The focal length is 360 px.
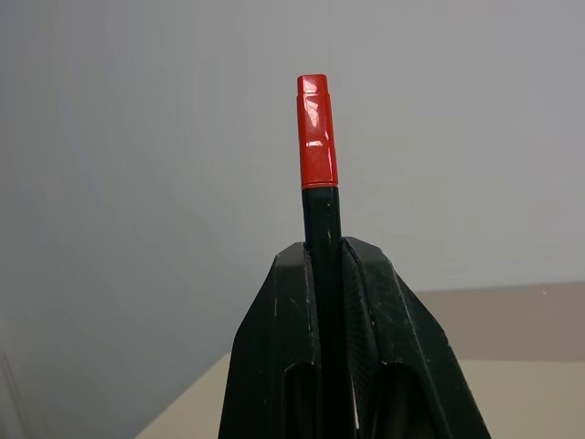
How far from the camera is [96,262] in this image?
2.610 feet

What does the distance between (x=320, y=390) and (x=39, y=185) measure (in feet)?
3.104

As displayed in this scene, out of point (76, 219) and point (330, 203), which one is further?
point (76, 219)

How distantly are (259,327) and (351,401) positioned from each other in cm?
3.2

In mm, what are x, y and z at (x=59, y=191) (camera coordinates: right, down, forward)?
(-517, -66, 792)

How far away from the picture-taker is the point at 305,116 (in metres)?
0.104

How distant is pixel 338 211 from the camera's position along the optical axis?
0.096 m

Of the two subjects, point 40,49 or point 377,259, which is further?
point 40,49

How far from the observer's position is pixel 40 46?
2.515 feet

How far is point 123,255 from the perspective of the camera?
765 mm

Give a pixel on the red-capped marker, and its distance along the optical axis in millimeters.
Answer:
(314, 137), 101 millimeters

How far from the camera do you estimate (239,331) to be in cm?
6.5

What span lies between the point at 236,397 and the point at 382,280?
34 millimetres

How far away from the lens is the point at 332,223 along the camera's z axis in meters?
0.094

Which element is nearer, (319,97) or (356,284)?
(356,284)

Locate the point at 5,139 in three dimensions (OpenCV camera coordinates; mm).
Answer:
(-662, -189, 818)

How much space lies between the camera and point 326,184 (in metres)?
0.098

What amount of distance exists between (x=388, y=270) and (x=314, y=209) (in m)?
0.029
